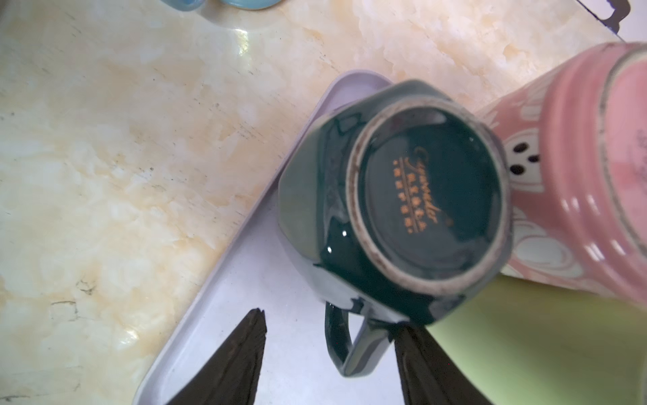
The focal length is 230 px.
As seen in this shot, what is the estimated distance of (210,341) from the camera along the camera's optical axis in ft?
0.45

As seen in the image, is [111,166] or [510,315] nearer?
[510,315]

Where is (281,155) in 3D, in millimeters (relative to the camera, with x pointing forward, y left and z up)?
(163, 32, 26)

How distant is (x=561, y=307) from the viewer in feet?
0.33

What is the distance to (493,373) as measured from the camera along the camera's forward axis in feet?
0.39

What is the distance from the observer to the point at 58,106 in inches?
5.53

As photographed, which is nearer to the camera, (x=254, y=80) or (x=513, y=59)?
(x=254, y=80)

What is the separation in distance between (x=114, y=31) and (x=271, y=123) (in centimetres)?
11.8

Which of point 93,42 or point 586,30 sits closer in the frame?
point 93,42

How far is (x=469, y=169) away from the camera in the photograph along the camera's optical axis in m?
0.06

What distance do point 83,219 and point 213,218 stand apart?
7.3cm

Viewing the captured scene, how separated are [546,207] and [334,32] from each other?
0.588ft

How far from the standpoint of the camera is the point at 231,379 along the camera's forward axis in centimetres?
7.0

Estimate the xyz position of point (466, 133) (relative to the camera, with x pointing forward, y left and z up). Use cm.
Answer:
(6.0, -3.7, 1.5)

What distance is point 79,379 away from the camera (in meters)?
0.13

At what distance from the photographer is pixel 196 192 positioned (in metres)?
0.15

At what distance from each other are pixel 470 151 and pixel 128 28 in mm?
219
